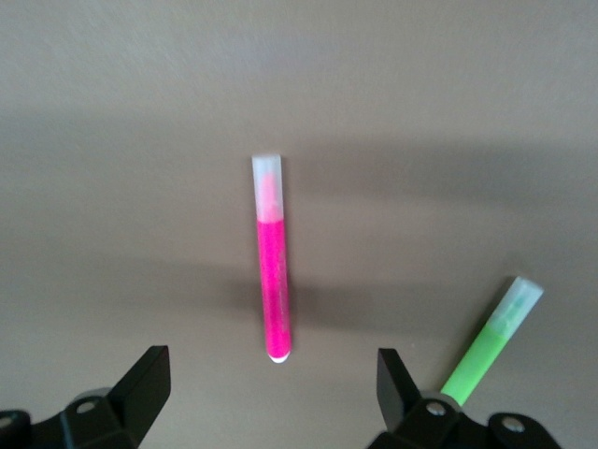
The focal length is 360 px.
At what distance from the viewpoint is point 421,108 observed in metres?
0.19

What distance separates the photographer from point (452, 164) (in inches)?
7.68

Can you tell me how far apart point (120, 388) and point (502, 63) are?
0.708 feet

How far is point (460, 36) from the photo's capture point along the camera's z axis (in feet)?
0.57

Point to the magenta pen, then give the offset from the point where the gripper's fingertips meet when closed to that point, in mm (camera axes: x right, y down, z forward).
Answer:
[271, 280], offset (-7, -28, 51)

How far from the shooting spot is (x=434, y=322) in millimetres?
228

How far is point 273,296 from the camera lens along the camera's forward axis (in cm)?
21.9

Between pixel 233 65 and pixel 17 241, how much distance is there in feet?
0.59

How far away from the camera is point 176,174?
0.680 ft

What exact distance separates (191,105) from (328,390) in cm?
20.5

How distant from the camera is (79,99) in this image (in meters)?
0.20

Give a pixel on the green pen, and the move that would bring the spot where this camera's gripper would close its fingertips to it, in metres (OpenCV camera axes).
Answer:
[491, 341], offset (0.127, 0.011, 0.056)

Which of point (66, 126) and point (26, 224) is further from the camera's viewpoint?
point (26, 224)

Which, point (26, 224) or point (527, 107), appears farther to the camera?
point (26, 224)

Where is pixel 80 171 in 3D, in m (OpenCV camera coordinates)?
(-0.129, -0.032, 0.211)

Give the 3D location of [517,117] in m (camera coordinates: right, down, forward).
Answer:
(0.112, -0.056, 0.185)

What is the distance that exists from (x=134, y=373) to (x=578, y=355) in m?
0.26

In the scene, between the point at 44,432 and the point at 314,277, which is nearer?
the point at 44,432

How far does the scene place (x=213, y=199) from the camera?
21.1 centimetres
